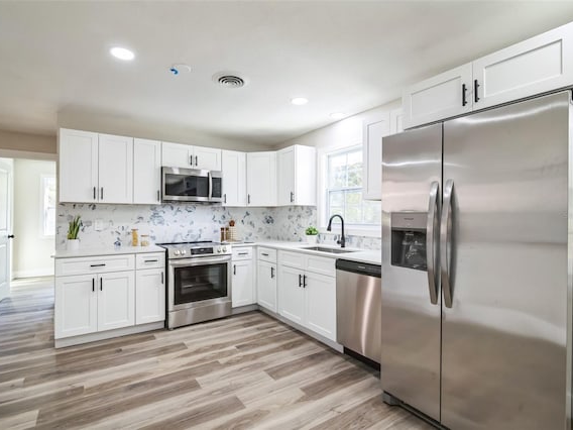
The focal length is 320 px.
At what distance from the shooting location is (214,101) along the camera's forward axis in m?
3.22

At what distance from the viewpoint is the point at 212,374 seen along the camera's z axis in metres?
2.53

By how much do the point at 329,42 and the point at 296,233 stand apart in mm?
2844

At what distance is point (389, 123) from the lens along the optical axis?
9.24 feet

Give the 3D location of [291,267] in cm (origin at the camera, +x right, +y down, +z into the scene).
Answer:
(5, 60, 358)

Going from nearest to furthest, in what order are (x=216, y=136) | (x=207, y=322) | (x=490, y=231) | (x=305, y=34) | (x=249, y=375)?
1. (x=490, y=231)
2. (x=305, y=34)
3. (x=249, y=375)
4. (x=207, y=322)
5. (x=216, y=136)

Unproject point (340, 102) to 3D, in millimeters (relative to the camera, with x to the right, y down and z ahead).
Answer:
(555, -1165, 3284)

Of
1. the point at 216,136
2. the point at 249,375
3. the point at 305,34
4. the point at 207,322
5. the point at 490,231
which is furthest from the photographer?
the point at 216,136

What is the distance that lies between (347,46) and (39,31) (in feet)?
6.62

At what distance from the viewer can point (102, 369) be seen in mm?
2594

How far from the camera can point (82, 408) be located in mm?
2069

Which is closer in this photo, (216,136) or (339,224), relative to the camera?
(339,224)

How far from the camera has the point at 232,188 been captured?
441cm

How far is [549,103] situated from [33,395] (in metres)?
3.59

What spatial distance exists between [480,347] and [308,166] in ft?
9.77

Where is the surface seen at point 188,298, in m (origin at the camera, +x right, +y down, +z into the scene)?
(-1.15, 0.97, 3.64)

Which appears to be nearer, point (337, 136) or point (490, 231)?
point (490, 231)

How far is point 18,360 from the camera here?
2.72m

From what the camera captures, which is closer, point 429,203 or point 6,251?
point 429,203

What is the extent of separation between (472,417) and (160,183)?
3621mm

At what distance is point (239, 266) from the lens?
408cm

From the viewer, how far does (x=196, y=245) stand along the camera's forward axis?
151 inches

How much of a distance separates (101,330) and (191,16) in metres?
3.02
